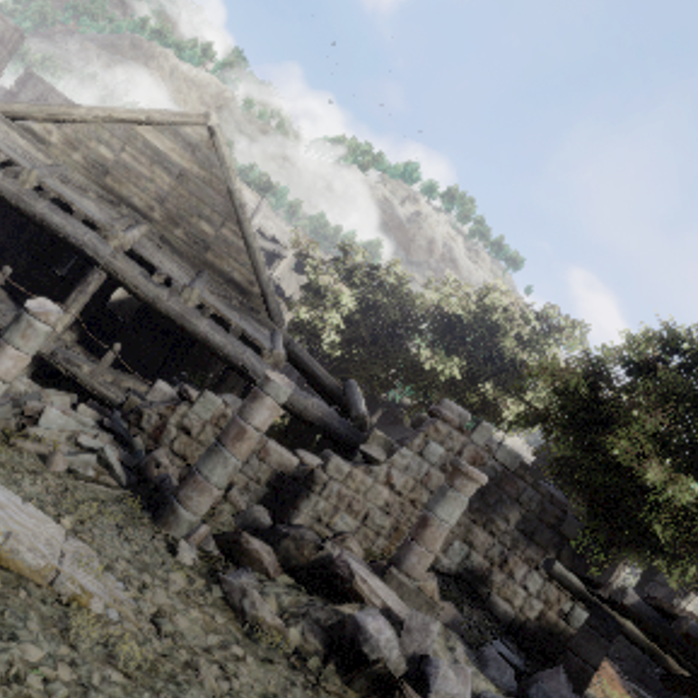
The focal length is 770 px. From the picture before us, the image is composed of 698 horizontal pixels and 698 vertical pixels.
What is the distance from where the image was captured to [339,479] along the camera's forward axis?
48.6 ft

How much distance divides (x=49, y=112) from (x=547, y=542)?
47.3 ft

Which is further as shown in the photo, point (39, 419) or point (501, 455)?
point (501, 455)

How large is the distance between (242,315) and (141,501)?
687 centimetres

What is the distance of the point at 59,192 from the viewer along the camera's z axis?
15338mm

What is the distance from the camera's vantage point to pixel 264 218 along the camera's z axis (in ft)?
129

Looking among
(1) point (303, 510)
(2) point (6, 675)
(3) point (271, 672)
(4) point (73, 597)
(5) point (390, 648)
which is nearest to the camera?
(2) point (6, 675)

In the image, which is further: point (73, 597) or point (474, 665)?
point (474, 665)

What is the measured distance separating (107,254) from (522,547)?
10.2 meters

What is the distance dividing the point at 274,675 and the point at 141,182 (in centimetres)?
1232

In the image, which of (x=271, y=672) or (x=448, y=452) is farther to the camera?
(x=448, y=452)

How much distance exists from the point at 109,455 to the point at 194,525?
181cm

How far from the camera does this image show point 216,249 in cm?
1837

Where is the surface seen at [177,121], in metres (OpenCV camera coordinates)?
(-4.18, -5.49, 17.83)

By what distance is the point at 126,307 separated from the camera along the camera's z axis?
103 ft

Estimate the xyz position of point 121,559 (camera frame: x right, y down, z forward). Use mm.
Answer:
(-2868, 2569, 9647)

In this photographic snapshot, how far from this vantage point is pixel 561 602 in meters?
16.4

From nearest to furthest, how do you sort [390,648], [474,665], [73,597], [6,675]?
[6,675]
[73,597]
[390,648]
[474,665]

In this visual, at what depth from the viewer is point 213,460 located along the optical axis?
11.4 meters

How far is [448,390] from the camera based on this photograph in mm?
29847

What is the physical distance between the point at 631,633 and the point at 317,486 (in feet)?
19.6

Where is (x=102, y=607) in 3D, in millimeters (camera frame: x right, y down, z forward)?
(-2658, 2708, 8277)

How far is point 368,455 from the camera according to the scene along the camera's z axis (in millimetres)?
15184
